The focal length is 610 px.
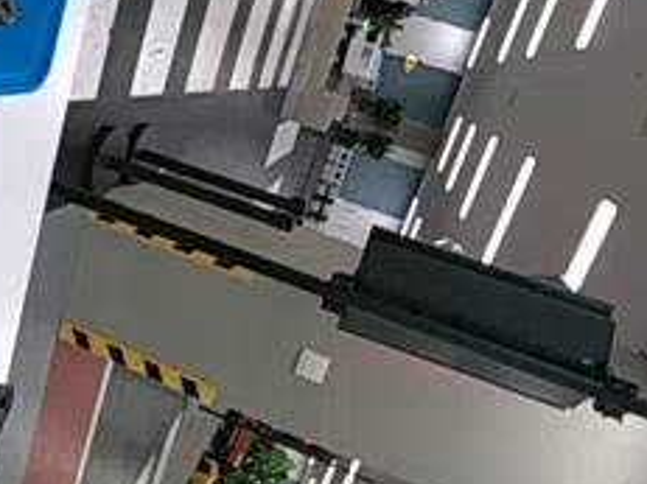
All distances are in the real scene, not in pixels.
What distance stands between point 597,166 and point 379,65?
6250 mm

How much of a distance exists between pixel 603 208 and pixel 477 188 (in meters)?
3.849

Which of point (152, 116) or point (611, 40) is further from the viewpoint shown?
point (611, 40)

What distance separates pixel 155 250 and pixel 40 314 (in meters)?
0.560

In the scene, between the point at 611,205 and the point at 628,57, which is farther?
the point at 628,57

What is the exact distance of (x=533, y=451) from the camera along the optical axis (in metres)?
2.603

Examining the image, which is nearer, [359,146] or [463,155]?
[463,155]

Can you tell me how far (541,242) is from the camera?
536.4 cm

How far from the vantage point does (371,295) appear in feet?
5.798

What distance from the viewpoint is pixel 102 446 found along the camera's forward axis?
12.808 ft

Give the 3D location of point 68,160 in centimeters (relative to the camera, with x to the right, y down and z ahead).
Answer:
(-100.0, -31.8, 225.3)

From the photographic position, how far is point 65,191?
1768 millimetres

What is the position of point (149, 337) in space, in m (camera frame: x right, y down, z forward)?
(-0.780, 0.427, 2.661)

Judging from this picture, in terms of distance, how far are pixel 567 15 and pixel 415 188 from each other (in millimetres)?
5085

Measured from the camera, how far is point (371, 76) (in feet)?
31.407

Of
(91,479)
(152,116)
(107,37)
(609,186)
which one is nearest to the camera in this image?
(107,37)

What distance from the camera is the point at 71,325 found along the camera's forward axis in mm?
2682

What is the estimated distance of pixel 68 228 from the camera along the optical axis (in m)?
2.430

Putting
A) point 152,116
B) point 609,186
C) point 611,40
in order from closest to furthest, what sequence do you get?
point 152,116 < point 609,186 < point 611,40

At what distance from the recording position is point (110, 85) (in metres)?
2.369

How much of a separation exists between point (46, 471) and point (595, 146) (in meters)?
4.503

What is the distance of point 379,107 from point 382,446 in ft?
31.705

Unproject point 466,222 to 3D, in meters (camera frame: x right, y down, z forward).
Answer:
(1.779, -0.265, 8.053)
